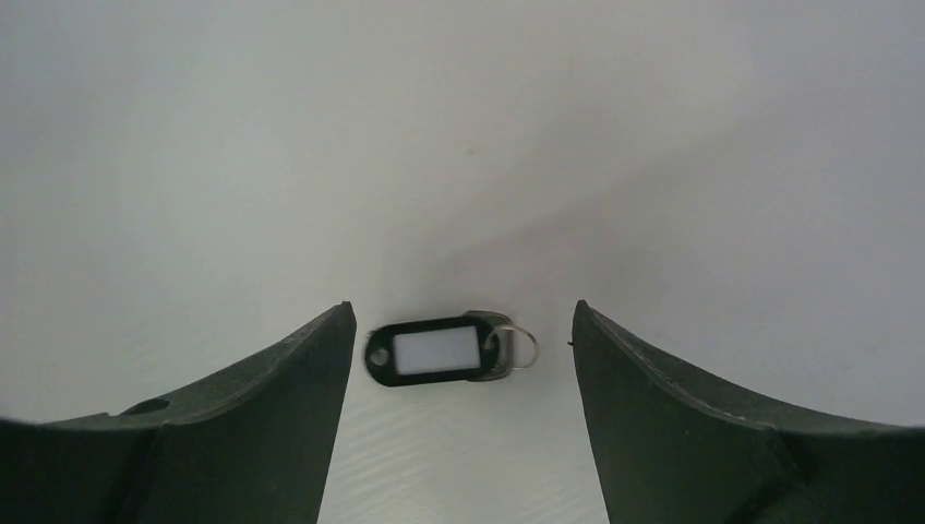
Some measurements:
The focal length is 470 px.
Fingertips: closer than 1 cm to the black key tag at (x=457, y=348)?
Nope

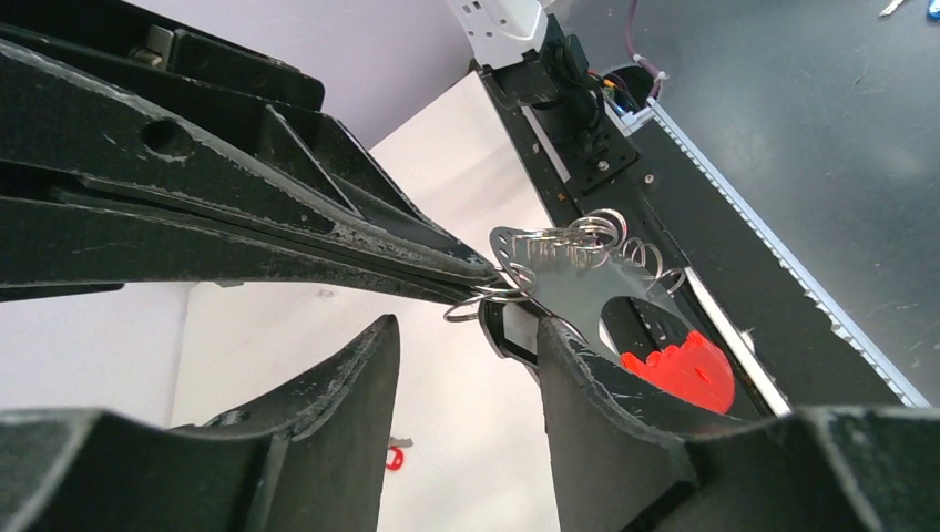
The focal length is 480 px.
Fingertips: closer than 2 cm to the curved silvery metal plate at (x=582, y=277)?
Nope

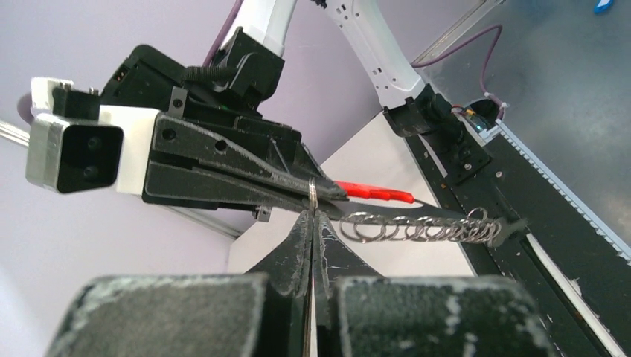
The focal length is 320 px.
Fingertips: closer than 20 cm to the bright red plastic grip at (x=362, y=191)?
Yep

